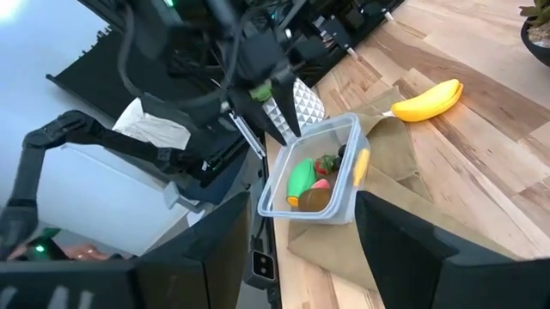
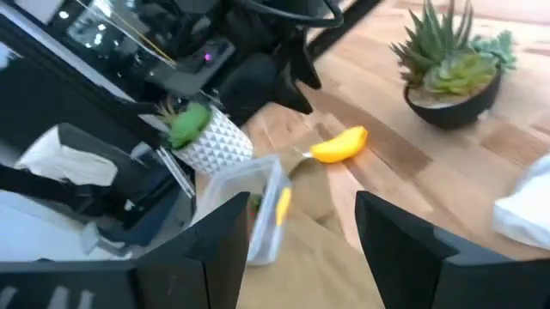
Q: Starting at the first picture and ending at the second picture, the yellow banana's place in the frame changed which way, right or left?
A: left
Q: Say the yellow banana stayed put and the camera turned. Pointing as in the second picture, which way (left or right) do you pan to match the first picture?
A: left
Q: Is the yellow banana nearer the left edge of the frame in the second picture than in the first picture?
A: yes
